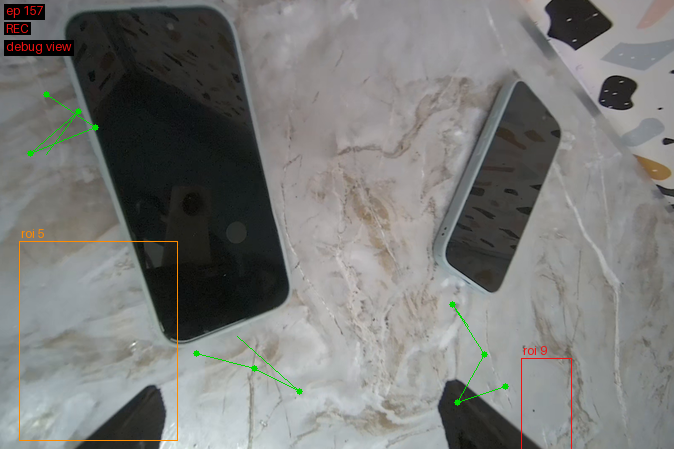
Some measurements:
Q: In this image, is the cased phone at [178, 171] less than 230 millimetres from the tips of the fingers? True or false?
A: True.
